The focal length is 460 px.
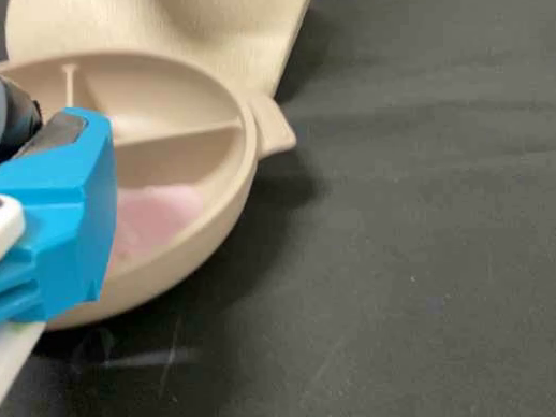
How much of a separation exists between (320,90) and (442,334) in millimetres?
182

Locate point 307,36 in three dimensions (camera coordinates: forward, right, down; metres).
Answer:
(0.365, 0.023, -0.136)

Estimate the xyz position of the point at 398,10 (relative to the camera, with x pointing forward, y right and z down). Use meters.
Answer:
(0.390, 0.100, -0.165)

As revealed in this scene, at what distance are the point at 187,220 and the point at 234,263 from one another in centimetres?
3.1

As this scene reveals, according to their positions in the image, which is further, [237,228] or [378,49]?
[378,49]

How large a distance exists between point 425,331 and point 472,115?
155 millimetres

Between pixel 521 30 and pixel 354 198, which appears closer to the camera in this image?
pixel 354 198

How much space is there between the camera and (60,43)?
0.296 meters

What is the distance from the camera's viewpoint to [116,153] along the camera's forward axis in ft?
0.702

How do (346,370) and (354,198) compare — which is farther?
(354,198)

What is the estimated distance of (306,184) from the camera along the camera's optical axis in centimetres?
24.9

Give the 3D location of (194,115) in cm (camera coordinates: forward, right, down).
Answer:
(25.0, -4.6, -5.1)

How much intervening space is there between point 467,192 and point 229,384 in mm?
153

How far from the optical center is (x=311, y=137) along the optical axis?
27.6 cm

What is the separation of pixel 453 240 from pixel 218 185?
11.5 cm

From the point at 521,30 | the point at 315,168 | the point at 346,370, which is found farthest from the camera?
the point at 521,30

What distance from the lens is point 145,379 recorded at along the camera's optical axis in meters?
0.178

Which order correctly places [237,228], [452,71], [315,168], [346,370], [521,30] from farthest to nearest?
[521,30]
[452,71]
[315,168]
[237,228]
[346,370]

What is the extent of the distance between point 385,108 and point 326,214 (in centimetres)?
10.0

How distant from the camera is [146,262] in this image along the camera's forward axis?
0.154 meters

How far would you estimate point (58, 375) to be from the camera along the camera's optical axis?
17.9cm

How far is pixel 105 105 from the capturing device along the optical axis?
26.8 centimetres

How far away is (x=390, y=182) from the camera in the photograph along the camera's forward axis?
24.9 cm
